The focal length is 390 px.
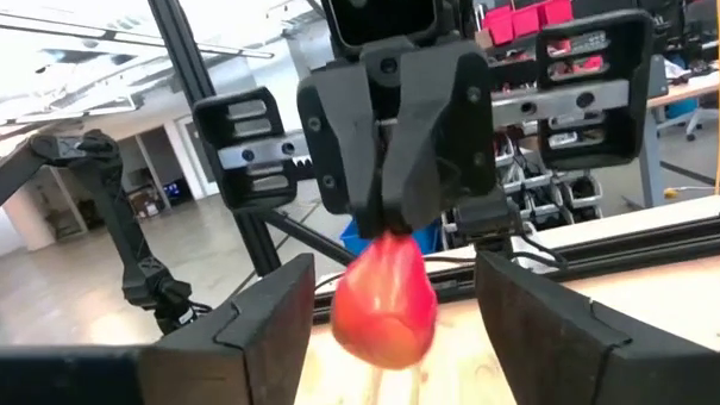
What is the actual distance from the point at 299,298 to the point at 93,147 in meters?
0.83

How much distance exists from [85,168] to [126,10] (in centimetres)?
417.0

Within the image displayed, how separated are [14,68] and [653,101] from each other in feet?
18.38

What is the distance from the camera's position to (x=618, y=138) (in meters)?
0.15

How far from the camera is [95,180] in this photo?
72.7 cm

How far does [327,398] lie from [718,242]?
1.808 feet

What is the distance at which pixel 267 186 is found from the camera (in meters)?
0.19

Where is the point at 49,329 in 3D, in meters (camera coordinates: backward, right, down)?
(-3.312, -2.734, 1.116)

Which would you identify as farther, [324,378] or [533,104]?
[324,378]

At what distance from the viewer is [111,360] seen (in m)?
0.03

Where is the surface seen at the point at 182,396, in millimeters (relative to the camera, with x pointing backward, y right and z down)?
(-42, -19, 21)

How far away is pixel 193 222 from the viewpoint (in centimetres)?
518.0

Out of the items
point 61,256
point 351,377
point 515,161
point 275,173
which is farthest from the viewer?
point 61,256

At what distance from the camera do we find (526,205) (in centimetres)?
210.6

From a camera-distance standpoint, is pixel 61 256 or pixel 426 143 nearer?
pixel 426 143

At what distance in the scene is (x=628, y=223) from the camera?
64.1cm

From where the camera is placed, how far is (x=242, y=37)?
4734mm

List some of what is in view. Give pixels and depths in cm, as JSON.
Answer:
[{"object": "small red fruit", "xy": [383, 307], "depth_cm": 8.1}]
